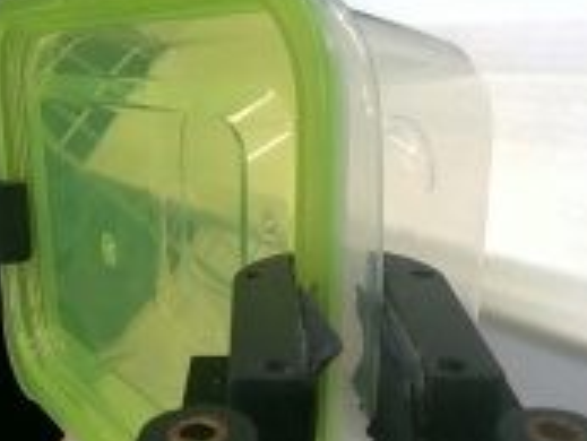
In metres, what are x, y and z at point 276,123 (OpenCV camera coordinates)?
(-0.004, -0.020, 0.159)

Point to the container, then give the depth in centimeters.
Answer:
[232,208], 17.2 centimeters

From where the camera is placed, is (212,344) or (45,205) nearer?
(212,344)

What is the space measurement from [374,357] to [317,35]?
0.135 ft

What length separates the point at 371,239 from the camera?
9.7cm

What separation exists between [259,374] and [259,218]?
0.095 m

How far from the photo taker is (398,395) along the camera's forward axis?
8.1 centimetres

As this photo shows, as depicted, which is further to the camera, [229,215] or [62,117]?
[62,117]

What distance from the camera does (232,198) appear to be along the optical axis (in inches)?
6.77

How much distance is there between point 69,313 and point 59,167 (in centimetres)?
4.5

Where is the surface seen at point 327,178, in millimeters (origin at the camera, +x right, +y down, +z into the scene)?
(4, -5, 95)

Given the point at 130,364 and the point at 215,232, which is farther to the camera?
the point at 130,364

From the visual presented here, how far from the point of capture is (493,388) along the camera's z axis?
0.074 m

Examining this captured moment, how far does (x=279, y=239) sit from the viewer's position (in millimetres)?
162

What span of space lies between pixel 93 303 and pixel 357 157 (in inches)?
5.52

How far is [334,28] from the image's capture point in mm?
94

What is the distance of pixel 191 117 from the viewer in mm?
177

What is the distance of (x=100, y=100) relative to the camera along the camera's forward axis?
0.197 metres
